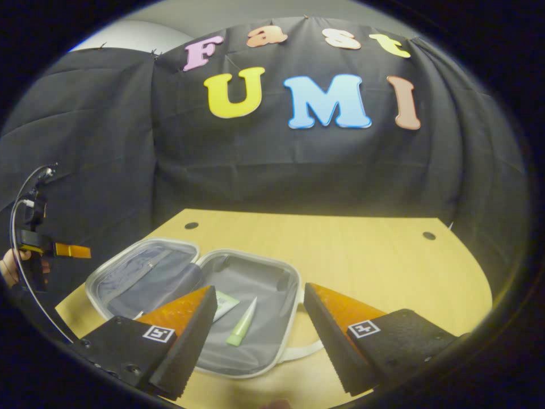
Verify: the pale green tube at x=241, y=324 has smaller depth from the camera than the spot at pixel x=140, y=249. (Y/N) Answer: Y
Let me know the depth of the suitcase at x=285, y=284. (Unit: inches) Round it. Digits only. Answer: 13
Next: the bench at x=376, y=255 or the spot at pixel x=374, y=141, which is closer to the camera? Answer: bench at x=376, y=255
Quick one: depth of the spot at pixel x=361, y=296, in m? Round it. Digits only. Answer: 0.30
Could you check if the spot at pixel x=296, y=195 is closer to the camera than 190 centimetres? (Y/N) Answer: Y
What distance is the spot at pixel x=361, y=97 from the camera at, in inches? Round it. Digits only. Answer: 22
